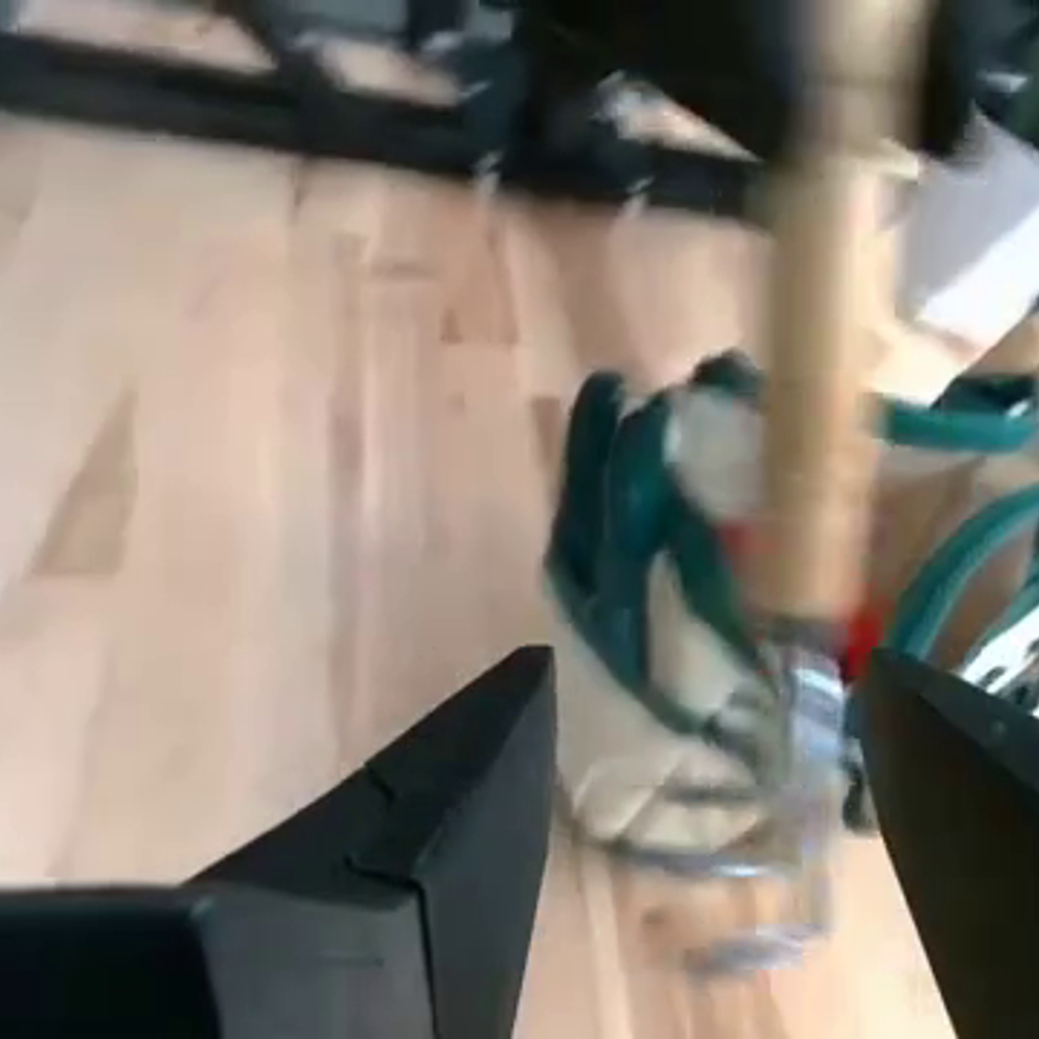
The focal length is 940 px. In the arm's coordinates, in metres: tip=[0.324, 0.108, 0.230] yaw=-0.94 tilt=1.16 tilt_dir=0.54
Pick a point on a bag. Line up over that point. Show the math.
Bag: pixel (662, 564)
Going straight down, the gripper lands: below the image
Error right in the image ≈ 0.020 m
Error up in the image ≈ 0.121 m
Image right, in the arm's axes = (cos(yaw), sin(yaw)) = (cos(-0.94), sin(-0.94)) = (0.590, -0.808)
Image up, in the arm's axes = (-sin(yaw), cos(yaw)) = (0.808, 0.590)
Move = error right × image right + error up × image up = 0.020 × (0.590, -0.808) + 0.121 × (0.808, 0.590) = (0.110, 0.055) m
New position = tip + move = (0.324, 0.108) + (0.110, 0.055) = (0.434, 0.163) m
Distance to move = √(0.110² + 0.055²) = 0.123 m
Lined up to begin with (within 0.02 m)? 0.123 ≥ 0.02, so no
